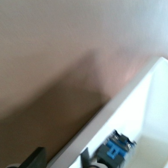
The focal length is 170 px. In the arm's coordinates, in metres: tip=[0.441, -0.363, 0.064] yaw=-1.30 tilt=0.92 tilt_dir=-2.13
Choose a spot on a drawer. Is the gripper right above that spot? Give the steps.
Drawer: pixel (157, 99)
Spot straight below the gripper: (25, 116)
Offset right in the picture: about 0.168 m
Offset up in the picture: about -0.020 m (measured in the arm's xy plane; from this camera angle, the point appears above the landing spot)
Picture right, in the arm's axes = (cos(yaw), sin(yaw)) = (cos(-1.30), sin(-1.30)) = (0.267, -0.964)
Picture up, in the arm's axes = (-sin(yaw), cos(yaw)) = (0.964, 0.267)
Move = offset right * picture right + offset up * picture up = 0.168 * (0.267, -0.964) + (-0.020) * (0.964, 0.267) = (0.026, -0.167) m
Goal = tip + move = (0.441, -0.363) + (0.026, -0.167) = (0.467, -0.530) m
Length of the move = sqrt(0.026^2 + (-0.167)^2) = 0.169 m
Lined up (within 0.02 m)? 0.169 >= 0.02, so no
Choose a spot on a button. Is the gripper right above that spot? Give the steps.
Button: pixel (116, 148)
Spot straight below the gripper: (25, 116)
Offset right in the picture: about 0.057 m
Offset up in the picture: about -0.019 m
Picture right, in the arm's axes = (cos(yaw), sin(yaw)) = (cos(-1.30), sin(-1.30)) = (0.267, -0.964)
Picture up, in the arm's axes = (-sin(yaw), cos(yaw)) = (0.964, 0.267)
Move = offset right * picture right + offset up * picture up = 0.057 * (0.267, -0.964) + (-0.019) * (0.964, 0.267) = (-0.003, -0.060) m
Goal = tip + move = (0.441, -0.363) + (-0.003, -0.060) = (0.438, -0.423) m
Length of the move = sqrt((-0.003)^2 + (-0.060)^2) = 0.060 m
Lined up (within 0.02 m)? 0.060 >= 0.02, so no
